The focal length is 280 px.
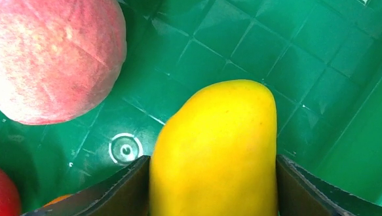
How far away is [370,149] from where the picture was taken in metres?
0.131

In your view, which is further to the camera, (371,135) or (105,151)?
(105,151)

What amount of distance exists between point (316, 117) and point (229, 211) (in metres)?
0.086

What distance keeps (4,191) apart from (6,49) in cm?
9.0

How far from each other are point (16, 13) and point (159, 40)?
7.6 cm

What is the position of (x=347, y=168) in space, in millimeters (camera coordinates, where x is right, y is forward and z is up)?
(82, 139, -32)

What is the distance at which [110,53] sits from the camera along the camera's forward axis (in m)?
0.130

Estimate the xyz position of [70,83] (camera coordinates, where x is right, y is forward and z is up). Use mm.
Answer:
(-51, 125, 10)

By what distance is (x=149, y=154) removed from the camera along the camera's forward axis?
0.178 meters

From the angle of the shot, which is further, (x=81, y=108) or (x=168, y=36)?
(x=168, y=36)

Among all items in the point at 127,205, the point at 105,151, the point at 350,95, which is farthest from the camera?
the point at 105,151

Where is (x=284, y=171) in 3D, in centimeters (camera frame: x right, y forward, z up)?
(4.1, 12.0, -2.8)

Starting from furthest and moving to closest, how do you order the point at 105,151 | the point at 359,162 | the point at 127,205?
the point at 105,151 → the point at 359,162 → the point at 127,205

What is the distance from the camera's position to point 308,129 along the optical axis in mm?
165

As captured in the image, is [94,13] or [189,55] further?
[189,55]

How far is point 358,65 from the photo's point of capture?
6.18 inches

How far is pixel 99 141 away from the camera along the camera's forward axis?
7.22 inches

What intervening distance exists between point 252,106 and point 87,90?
74mm

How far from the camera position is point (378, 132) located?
13.3 cm

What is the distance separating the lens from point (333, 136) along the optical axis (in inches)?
6.39

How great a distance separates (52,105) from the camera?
0.131 meters

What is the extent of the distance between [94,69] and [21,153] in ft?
0.346

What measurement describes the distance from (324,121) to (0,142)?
0.206 metres
